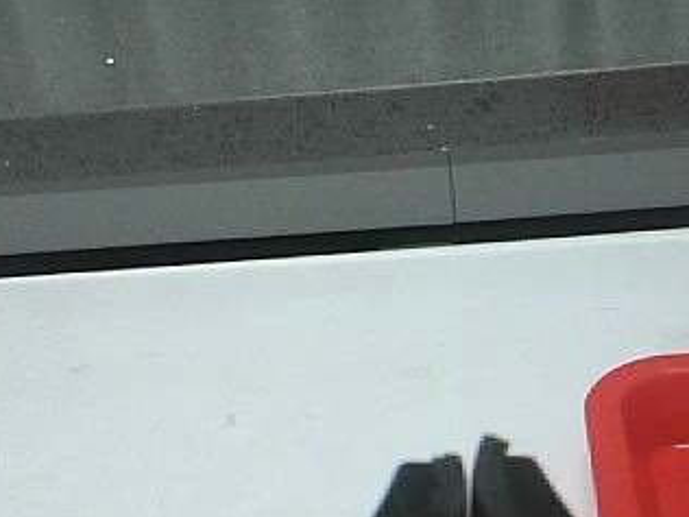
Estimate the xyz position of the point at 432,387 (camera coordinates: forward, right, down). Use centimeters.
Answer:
(48.7, 4.0, 5.9)

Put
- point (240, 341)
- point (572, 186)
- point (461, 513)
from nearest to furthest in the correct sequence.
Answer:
point (461, 513) < point (240, 341) < point (572, 186)

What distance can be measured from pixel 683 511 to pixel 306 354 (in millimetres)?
214

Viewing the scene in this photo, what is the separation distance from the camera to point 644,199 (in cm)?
60.8

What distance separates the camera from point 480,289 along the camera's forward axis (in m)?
0.566

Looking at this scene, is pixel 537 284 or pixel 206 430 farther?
pixel 537 284

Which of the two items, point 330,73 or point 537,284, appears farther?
point 330,73

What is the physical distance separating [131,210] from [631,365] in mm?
341

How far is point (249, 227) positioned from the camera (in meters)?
0.648

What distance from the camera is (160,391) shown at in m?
0.519

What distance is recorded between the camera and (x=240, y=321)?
0.572 meters

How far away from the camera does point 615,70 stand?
1.851 feet

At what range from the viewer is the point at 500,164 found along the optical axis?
61.0 cm

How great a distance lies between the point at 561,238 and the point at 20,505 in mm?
319

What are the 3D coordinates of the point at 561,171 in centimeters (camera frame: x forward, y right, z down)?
(60.7, 12.5, -5.0)

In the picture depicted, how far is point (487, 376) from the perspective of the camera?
488 mm

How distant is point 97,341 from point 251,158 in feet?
0.434

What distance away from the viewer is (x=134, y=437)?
0.487 meters

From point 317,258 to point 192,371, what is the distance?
0.127m

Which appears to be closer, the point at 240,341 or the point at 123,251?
the point at 240,341

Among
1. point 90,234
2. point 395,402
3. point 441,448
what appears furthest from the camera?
point 90,234

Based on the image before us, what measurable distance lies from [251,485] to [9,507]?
99mm

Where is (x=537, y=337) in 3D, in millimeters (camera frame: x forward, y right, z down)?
(513, 94, 38)
